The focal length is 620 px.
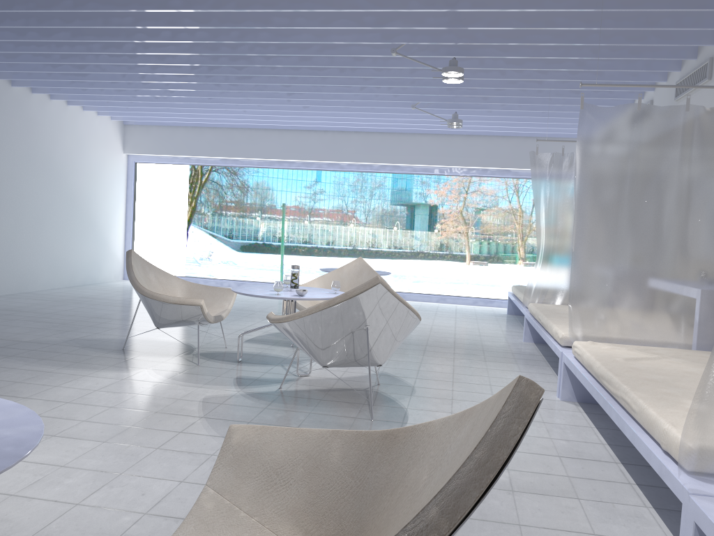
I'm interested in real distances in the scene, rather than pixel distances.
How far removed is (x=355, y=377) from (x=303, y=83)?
3.44 m

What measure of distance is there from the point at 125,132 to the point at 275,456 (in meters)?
9.23

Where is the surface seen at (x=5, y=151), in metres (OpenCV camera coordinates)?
(-4.11, -1.36, 7.22)

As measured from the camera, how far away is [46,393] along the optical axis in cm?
340

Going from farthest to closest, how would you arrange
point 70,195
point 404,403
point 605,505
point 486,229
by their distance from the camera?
point 486,229, point 70,195, point 404,403, point 605,505

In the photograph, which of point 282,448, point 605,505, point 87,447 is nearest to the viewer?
point 282,448

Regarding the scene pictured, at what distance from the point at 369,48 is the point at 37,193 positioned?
4998 mm

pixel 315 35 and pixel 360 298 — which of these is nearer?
pixel 360 298

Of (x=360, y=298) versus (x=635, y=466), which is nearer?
(x=635, y=466)

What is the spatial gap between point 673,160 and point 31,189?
7.18m

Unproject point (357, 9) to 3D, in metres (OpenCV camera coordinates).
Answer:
(0.00, -1.72, 4.11)

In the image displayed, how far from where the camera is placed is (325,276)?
5.60 m

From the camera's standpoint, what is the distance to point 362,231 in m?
11.0

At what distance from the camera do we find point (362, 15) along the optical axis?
4456 millimetres

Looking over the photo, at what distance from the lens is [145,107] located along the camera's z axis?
810cm

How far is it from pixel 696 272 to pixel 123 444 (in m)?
3.36

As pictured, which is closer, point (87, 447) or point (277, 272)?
point (87, 447)

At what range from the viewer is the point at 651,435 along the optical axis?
2.27 metres

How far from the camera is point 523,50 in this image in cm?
496

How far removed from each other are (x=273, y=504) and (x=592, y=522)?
1.33m

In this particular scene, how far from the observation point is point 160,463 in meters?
2.52

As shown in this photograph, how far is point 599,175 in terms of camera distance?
3.82 m

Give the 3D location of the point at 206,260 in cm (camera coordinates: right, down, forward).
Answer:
(-279, -14, 1146)
